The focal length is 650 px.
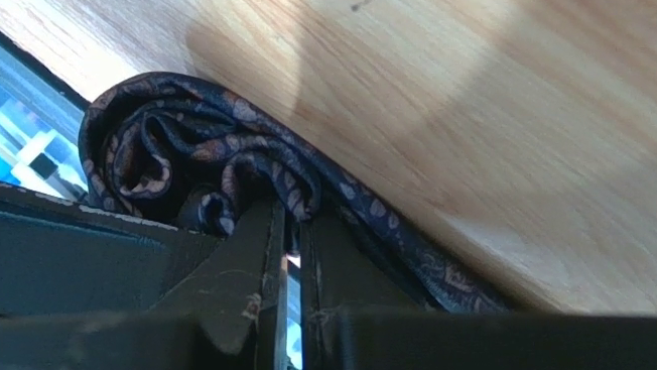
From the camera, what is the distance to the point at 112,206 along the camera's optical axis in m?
0.135

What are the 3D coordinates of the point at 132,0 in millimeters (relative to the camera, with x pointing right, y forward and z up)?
(-39, 126, 37)

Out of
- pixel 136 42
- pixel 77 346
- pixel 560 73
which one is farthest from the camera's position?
pixel 136 42

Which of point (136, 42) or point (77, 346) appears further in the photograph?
point (136, 42)

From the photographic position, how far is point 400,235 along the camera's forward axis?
0.125 meters

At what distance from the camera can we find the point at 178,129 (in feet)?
0.442

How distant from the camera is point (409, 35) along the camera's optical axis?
7.4 centimetres

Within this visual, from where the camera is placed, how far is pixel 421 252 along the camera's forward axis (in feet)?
0.408

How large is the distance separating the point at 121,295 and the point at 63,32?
10.9 centimetres

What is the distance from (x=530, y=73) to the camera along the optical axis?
0.216ft

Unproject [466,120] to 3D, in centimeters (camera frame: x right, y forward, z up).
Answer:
(1.7, 8.2, 0.8)

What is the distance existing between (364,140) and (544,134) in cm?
4.1

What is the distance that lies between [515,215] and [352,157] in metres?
0.034

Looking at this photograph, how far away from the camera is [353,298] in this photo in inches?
3.41

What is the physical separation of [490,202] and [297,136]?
0.044 metres

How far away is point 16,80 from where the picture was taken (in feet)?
1.120

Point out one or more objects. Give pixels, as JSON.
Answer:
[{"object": "tie", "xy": [172, 140]}]

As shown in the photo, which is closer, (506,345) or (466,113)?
(506,345)
